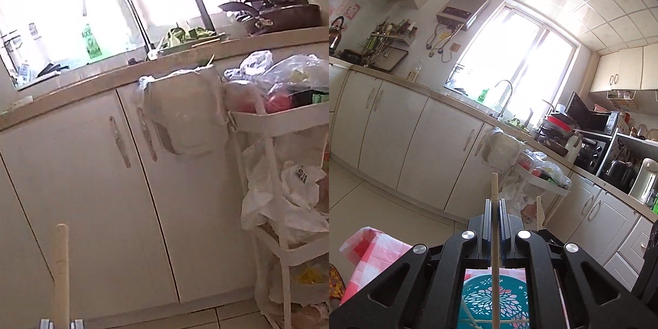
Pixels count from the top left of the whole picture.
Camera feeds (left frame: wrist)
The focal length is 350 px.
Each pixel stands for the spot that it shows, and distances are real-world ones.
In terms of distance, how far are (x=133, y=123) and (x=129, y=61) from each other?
1.459 ft

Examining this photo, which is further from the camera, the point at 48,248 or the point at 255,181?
the point at 48,248

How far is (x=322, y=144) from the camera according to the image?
0.66 meters

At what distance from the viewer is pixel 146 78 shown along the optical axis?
775mm

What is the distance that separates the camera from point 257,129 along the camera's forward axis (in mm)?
675

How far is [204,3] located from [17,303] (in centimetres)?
137.8

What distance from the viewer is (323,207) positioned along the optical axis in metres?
0.85

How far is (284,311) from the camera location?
29.57 inches

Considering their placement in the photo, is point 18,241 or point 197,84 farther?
point 18,241

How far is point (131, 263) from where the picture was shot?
3.255 ft

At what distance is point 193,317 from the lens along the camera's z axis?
3.438 feet

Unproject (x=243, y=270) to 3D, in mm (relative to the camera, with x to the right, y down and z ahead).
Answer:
(252, 303, 1006)

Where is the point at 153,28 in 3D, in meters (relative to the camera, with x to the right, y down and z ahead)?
(-0.014, -0.586, 1.412)

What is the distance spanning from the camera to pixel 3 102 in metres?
1.37

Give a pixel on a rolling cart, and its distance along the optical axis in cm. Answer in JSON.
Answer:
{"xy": [323, 231], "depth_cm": 70.5}

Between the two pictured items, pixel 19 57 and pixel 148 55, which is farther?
pixel 19 57

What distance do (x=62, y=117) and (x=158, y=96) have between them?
0.29 metres

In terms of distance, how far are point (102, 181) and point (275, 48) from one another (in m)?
0.60
